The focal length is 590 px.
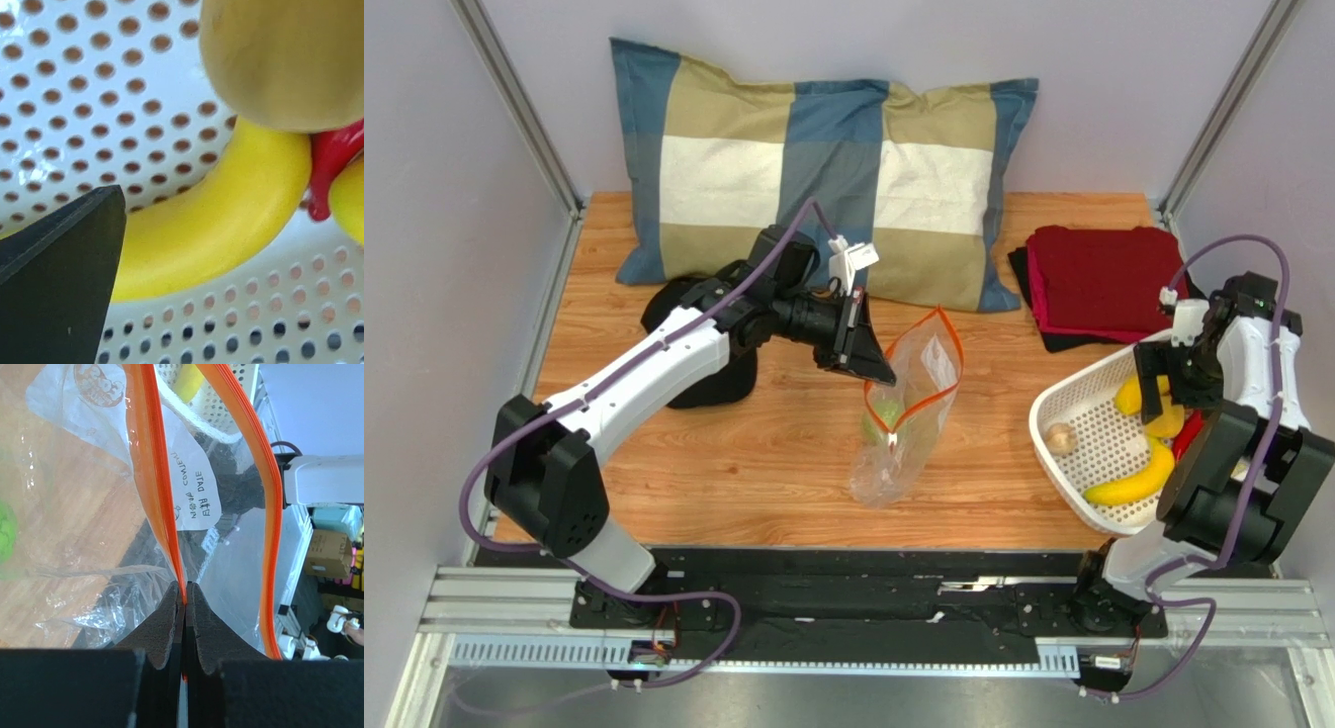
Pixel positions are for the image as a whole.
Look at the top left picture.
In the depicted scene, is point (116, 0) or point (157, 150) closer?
point (116, 0)

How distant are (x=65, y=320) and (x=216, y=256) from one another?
0.111 metres

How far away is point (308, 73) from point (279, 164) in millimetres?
54

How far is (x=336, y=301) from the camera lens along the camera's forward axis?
0.758 ft

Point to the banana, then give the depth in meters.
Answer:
(202, 224), 0.220 meters

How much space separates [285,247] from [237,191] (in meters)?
0.057

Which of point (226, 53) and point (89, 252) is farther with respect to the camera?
point (226, 53)

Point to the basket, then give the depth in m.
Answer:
(17, 68), 0.221 m

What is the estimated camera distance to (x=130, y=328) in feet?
0.942

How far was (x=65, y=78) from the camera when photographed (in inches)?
8.76

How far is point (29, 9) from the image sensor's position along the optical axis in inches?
8.10

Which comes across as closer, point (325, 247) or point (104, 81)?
point (104, 81)

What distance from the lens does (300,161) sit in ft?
0.665

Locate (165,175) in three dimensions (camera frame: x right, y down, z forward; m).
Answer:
(-0.006, -0.003, 0.248)

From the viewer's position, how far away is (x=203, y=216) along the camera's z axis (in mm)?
219

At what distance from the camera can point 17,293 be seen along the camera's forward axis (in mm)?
99

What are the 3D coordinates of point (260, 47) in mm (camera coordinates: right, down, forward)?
(21, -36, 154)

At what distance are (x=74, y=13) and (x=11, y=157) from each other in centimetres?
7.2

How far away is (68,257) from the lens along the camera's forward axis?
0.391 ft
